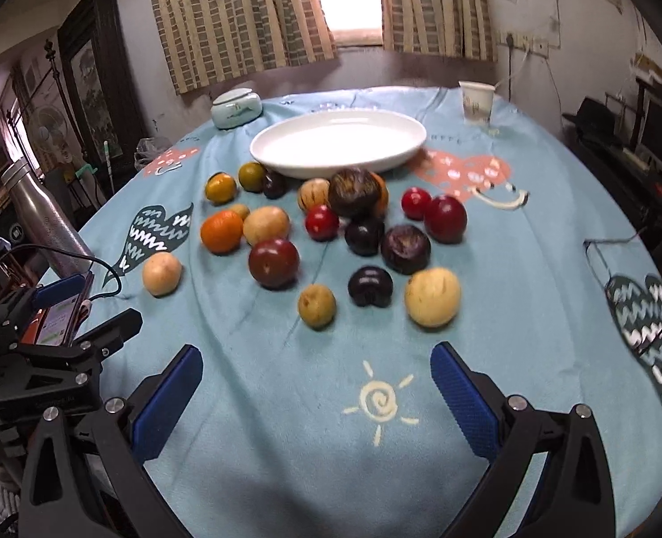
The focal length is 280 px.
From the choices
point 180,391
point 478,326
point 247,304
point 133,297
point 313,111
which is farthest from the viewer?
point 313,111

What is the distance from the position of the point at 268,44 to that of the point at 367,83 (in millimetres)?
473

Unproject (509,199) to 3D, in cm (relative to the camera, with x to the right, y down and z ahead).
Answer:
(20.5, -7.9, 25.9)

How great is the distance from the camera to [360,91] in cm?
62.2

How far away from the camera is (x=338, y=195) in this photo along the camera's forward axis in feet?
0.714

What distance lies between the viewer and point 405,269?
0.681ft

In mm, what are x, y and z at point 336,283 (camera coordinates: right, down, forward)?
(4, 12, 216)

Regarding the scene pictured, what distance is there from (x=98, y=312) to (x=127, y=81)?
5.568 feet

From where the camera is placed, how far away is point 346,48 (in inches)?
36.09

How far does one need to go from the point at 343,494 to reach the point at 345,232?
7.67 inches

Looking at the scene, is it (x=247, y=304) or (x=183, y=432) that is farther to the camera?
(x=247, y=304)

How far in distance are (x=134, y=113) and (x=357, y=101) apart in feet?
4.925

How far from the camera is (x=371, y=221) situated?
226mm

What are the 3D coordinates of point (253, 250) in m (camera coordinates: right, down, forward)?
(-0.060, -0.015, 0.208)

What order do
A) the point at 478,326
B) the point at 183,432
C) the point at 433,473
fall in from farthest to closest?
the point at 478,326 → the point at 183,432 → the point at 433,473

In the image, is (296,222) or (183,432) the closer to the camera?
(183,432)

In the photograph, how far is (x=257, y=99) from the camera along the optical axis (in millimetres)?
599

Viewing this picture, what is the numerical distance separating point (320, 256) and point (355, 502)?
0.627ft

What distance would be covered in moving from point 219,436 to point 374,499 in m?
0.097

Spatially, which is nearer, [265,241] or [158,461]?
[158,461]

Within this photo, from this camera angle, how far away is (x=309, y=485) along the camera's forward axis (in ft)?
0.364

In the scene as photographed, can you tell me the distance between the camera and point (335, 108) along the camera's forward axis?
0.568 meters

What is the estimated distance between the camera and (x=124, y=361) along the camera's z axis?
176mm
